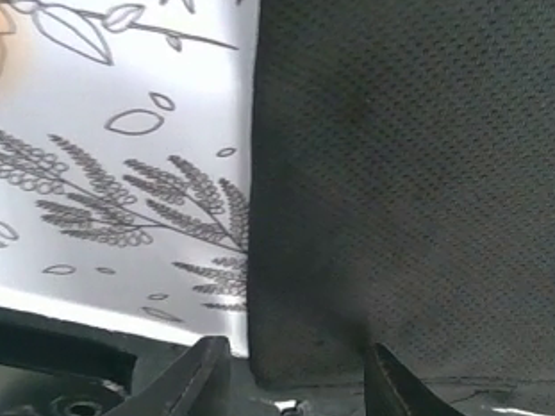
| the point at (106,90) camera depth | 11.0 cm. |
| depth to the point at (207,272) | 14.0 cm. |
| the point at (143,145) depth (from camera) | 11.8 cm. |
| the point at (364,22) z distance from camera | 10.2 cm. |
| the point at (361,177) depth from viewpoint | 12.3 cm. |
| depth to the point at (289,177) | 12.3 cm. |
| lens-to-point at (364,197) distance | 12.6 cm. |
